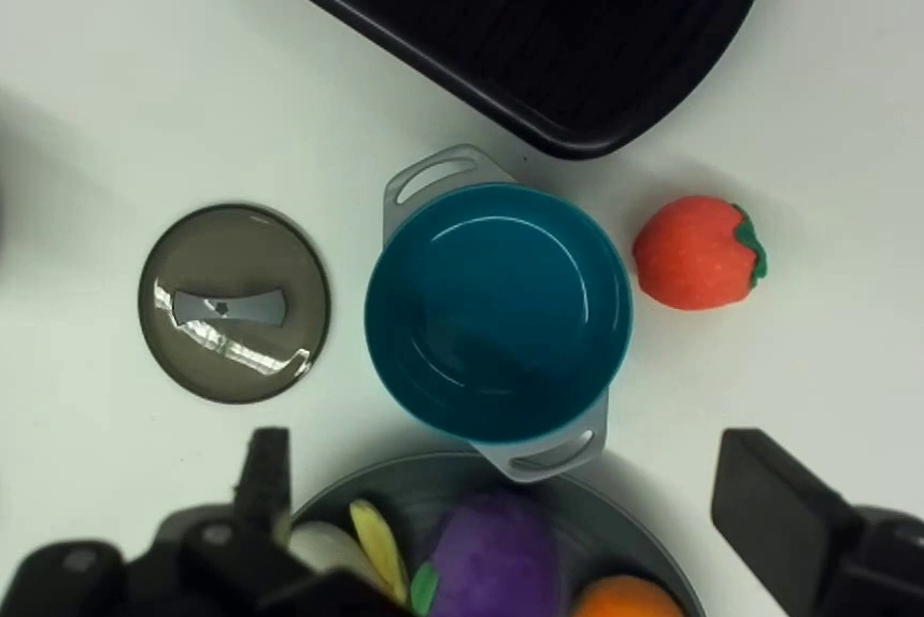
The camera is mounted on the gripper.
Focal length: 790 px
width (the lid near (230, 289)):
0.111 meters
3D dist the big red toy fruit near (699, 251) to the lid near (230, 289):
0.240 meters
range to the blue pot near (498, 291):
0.402 meters
